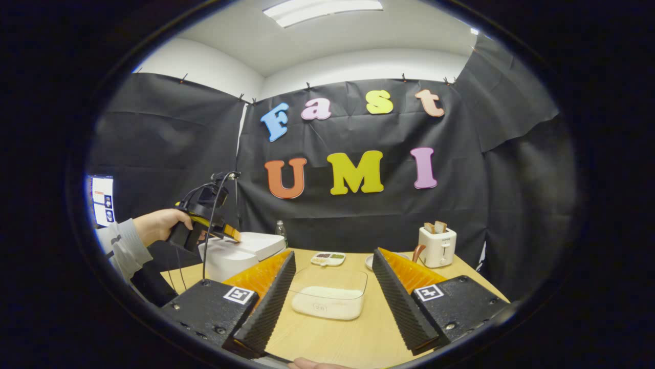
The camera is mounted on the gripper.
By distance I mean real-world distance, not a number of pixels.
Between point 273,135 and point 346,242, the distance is 41.8 inches.
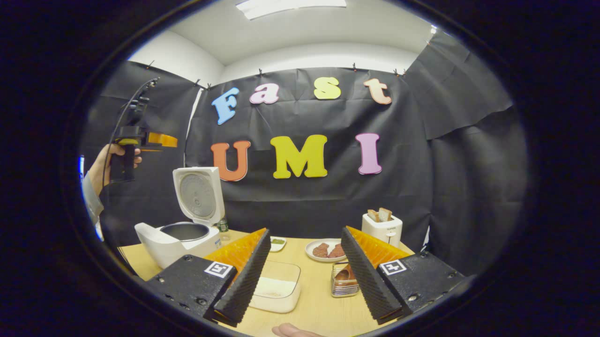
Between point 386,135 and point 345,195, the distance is 21.9 inches.
